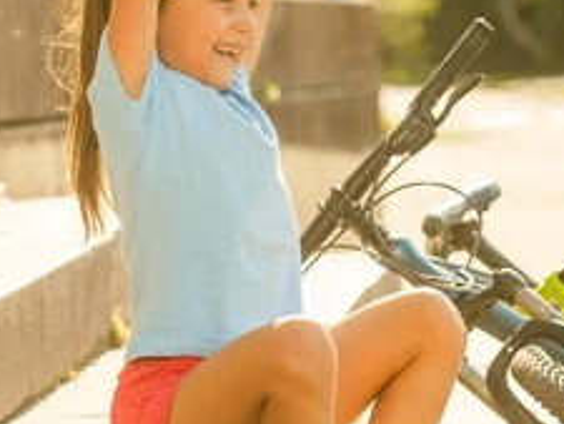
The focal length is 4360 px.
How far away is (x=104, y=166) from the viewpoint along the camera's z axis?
748cm

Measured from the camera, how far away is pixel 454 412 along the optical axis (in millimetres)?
10858

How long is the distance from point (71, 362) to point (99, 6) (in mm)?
2060

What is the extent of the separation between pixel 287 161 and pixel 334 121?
2993 millimetres

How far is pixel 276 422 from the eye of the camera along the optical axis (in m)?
6.81

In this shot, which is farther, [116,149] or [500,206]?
[500,206]

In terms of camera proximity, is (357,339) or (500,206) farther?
(500,206)

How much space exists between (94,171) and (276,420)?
2.95 ft

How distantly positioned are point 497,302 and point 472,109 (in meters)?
52.2

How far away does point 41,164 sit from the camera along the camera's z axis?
13.2 m

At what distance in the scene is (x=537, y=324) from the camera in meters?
7.76

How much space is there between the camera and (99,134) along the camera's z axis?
285 inches

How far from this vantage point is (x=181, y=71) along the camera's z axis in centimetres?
727

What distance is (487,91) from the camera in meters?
74.7

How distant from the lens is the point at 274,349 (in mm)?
6783

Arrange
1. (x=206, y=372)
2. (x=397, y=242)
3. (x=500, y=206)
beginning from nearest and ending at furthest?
(x=206, y=372)
(x=397, y=242)
(x=500, y=206)

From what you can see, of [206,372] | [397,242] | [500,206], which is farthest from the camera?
[500,206]

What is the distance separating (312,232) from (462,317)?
84cm

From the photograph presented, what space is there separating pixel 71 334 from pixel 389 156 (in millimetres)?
1162

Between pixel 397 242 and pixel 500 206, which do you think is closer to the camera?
pixel 397 242

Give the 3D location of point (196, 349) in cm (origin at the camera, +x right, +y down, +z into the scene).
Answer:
(-14, 22, 709)

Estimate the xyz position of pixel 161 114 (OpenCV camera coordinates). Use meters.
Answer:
(-0.20, -0.16, 7.14)

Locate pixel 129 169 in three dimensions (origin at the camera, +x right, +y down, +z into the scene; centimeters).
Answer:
(-25, -7, 717)
